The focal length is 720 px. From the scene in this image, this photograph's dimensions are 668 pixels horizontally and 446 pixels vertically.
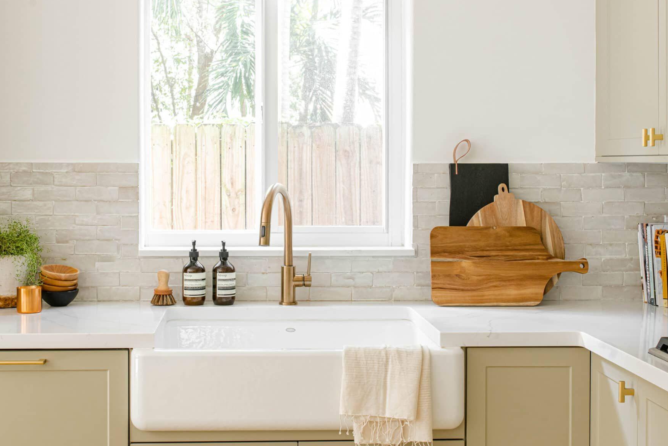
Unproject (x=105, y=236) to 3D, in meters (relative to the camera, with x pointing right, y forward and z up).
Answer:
(-0.82, 2.52, -0.05)

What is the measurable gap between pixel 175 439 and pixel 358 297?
88 cm

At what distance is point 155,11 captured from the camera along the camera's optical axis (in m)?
2.60

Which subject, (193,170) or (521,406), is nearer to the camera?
(521,406)

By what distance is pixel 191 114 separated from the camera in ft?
8.71

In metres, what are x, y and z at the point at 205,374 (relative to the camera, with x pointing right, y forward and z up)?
(-0.35, 1.95, -0.41)

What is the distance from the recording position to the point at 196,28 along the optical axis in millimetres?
2630

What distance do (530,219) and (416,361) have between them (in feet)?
2.93

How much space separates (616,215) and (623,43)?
62cm

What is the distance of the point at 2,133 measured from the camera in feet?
8.04

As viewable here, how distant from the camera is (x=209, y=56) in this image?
8.67 ft

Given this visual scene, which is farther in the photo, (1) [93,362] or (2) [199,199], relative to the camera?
(2) [199,199]

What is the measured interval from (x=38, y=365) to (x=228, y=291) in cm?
70

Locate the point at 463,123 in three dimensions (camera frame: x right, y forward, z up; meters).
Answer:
(0.46, 2.62, 0.36)

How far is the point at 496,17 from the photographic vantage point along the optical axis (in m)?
2.60

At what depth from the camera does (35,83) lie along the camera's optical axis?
2445 mm

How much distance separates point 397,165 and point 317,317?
0.66 meters

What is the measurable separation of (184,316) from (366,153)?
0.91 m

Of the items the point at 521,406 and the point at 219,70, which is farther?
the point at 219,70

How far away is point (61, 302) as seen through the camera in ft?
7.81

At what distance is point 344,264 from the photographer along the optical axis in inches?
103
